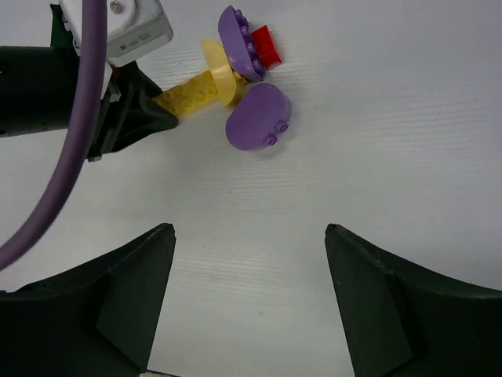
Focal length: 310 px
How far should the end effector advance along its axis to be level with the purple lego at x=255, y=125?
(A) 47 centimeters (B) 25 centimeters (C) 14 centimeters
(C)
Where does the yellow lego at x=189, y=97 sit laterally compared with the fingertips?
(A) left 6 centimeters (B) right 6 centimeters
(A)
How far does the yellow lego at x=189, y=97 lie from the point of view of this shot?
(A) 30 centimeters (B) 20 centimeters (C) 47 centimeters
(A)
Gripper aimed at the purple lego at x=255, y=125, within 2 centimeters?
(A) No (B) Yes
(A)
